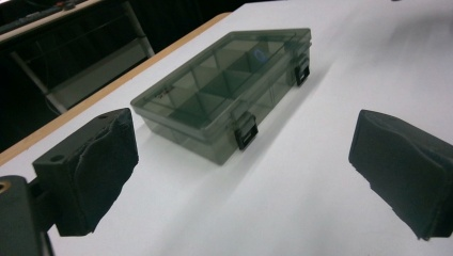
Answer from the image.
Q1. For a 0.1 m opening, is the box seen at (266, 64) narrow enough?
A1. No

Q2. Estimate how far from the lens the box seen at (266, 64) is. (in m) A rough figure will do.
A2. Roughly 0.25 m

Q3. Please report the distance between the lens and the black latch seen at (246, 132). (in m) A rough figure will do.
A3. Roughly 0.22 m

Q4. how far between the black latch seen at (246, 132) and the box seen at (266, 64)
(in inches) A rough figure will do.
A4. Roughly 3 in

